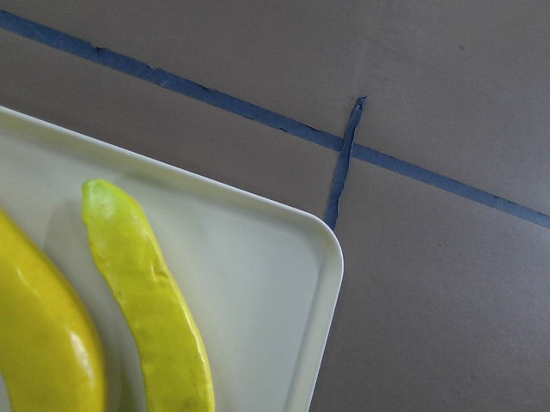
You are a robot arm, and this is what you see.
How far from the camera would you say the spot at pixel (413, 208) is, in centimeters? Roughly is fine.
29
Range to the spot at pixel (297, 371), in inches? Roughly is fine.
10
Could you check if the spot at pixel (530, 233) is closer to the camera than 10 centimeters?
no
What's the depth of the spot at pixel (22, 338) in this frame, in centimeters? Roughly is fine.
17
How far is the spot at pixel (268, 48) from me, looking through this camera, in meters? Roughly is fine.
0.26
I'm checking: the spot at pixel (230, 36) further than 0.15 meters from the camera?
yes
